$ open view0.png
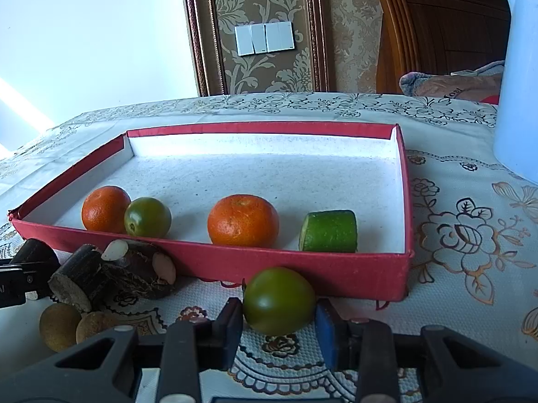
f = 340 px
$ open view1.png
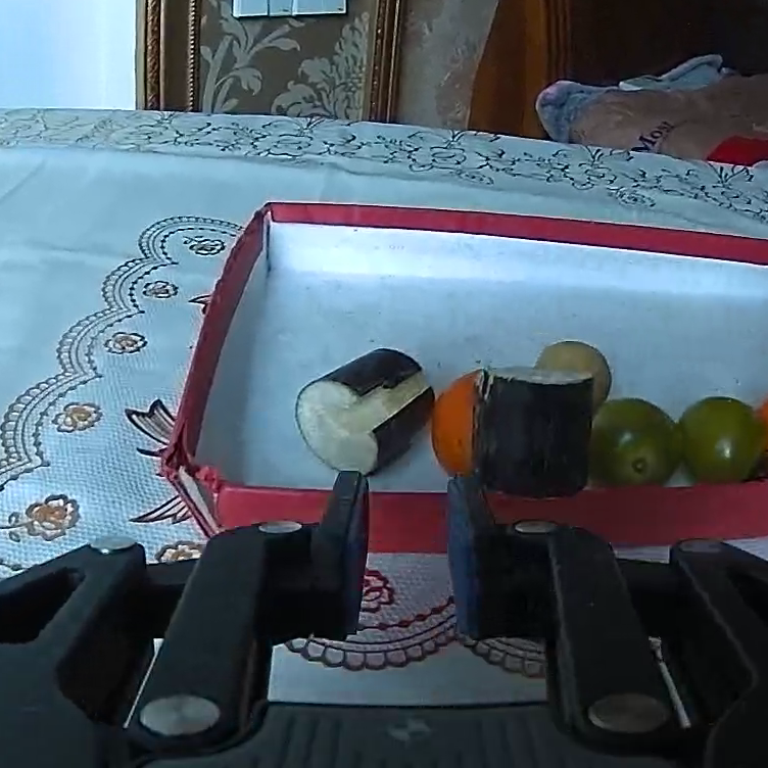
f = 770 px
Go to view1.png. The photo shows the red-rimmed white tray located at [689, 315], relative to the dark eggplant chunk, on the right.
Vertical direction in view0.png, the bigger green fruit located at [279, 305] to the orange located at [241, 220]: up.
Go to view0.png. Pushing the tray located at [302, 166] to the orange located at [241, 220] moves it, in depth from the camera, closer
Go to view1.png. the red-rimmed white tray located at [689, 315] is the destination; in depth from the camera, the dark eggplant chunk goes farther
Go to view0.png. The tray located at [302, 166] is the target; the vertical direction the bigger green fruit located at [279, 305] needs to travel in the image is up.
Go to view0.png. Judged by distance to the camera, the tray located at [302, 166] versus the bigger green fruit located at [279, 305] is farther.
